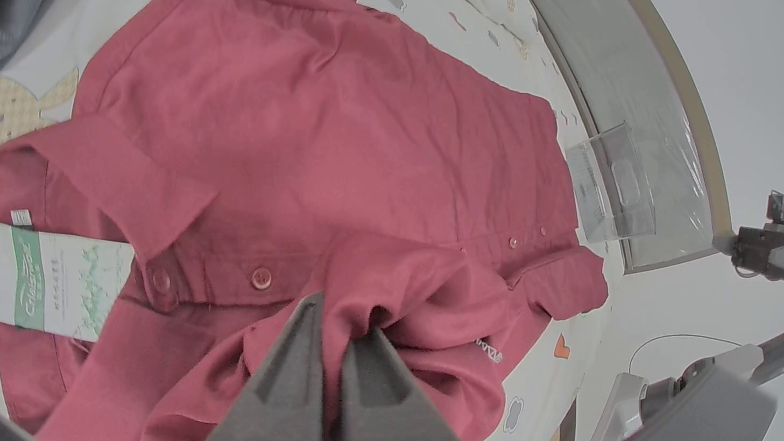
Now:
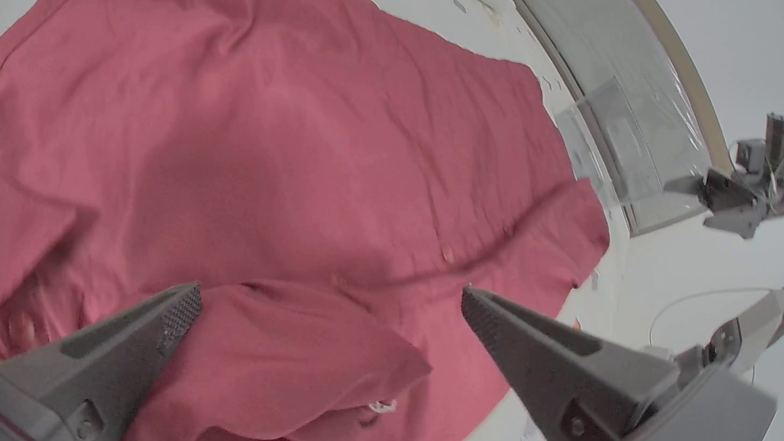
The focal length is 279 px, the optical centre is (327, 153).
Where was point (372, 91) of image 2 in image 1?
[419, 116]
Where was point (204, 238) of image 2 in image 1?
[298, 217]
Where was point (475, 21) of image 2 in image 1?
[505, 54]
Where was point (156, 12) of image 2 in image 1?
[260, 28]
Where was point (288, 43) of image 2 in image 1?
[361, 69]
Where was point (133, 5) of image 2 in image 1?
[240, 18]
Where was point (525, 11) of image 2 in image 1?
[552, 44]
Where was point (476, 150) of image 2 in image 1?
[494, 173]
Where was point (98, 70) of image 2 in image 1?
[215, 72]
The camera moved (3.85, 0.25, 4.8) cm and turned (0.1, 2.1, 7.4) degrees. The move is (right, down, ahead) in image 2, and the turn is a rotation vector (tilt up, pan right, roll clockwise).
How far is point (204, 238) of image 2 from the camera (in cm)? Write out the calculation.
In image 1: (298, 217)
Lens distortion: too large to triangulate
Depth ≈ 12.1 cm
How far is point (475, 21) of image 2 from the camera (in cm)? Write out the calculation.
In image 1: (505, 54)
Lens distortion: too large to triangulate
Depth ≈ 45.2 cm
